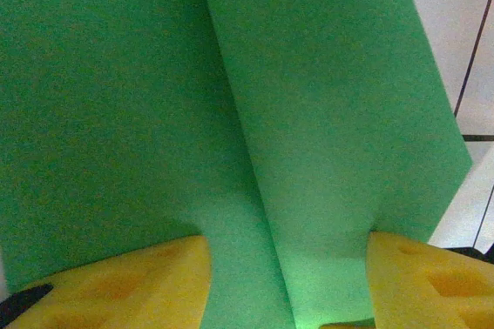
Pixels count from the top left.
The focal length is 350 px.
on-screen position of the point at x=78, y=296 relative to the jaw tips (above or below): Below.
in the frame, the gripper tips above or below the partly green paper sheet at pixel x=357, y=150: Below.
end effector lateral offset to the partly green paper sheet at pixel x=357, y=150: 1.8 cm to the right.
